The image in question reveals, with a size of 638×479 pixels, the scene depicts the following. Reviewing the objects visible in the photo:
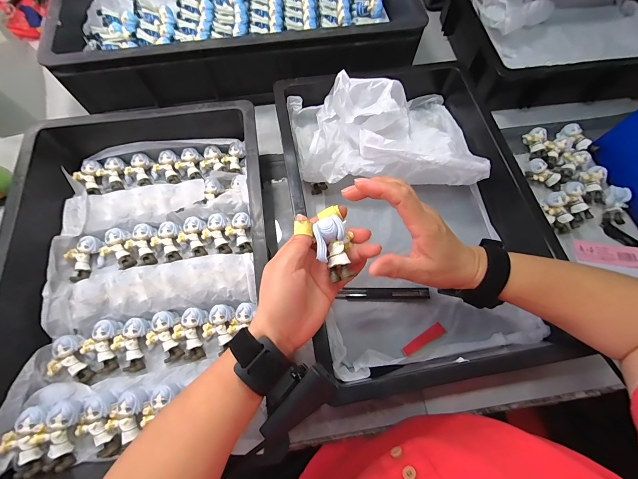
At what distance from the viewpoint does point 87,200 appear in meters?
0.42

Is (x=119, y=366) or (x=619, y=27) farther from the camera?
(x=619, y=27)

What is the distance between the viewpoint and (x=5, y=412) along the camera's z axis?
313 millimetres

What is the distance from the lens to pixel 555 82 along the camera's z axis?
0.49m

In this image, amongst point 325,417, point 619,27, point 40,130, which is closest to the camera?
point 325,417

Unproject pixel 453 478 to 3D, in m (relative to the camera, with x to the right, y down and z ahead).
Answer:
(0.105, 0.188, 0.228)

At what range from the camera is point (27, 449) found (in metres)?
0.31

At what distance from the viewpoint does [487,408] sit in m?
0.37

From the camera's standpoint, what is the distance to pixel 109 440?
31.6cm

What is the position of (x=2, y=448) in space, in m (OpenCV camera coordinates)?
(-0.331, 0.218, 0.304)

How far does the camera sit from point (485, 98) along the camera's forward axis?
51.9 centimetres

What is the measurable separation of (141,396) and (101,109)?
19.36 inches

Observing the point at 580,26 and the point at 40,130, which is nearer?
the point at 40,130

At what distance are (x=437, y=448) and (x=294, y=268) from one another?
20.2 cm

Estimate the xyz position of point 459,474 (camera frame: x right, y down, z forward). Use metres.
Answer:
(0.111, 0.185, 0.228)

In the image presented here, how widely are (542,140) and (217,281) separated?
556 mm

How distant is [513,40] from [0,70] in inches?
35.82

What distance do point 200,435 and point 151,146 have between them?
1.380ft

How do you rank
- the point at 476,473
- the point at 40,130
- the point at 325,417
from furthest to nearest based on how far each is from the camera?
the point at 40,130
the point at 325,417
the point at 476,473

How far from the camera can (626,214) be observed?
42.7cm

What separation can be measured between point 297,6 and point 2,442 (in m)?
0.74

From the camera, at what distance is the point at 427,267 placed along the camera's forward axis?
0.26m

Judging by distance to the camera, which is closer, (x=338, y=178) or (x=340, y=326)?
(x=340, y=326)
